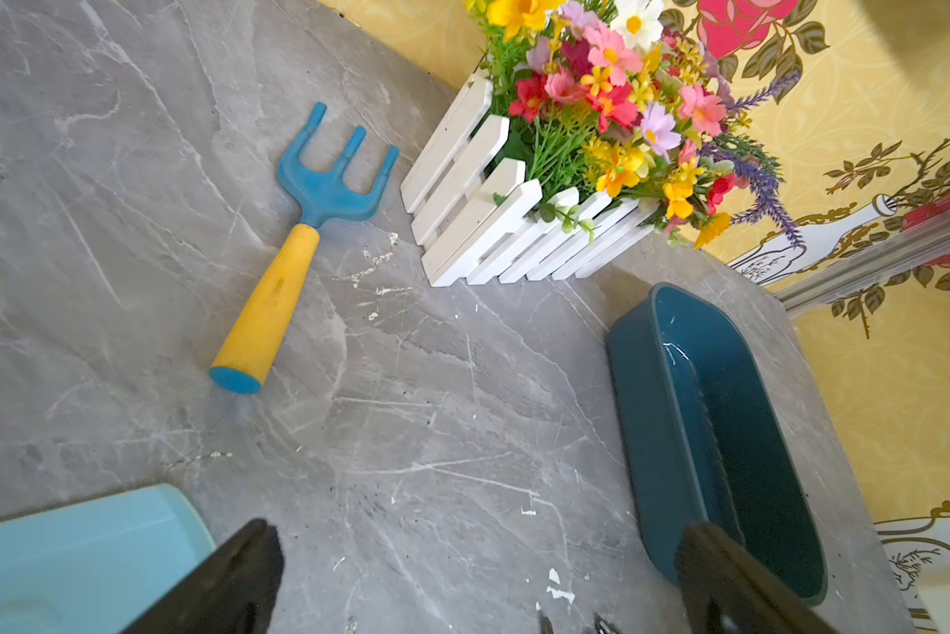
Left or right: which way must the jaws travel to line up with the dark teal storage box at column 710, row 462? Right, judging by the image.
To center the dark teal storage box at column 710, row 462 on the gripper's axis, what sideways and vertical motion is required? It's 0.239 m right and 0.235 m down.
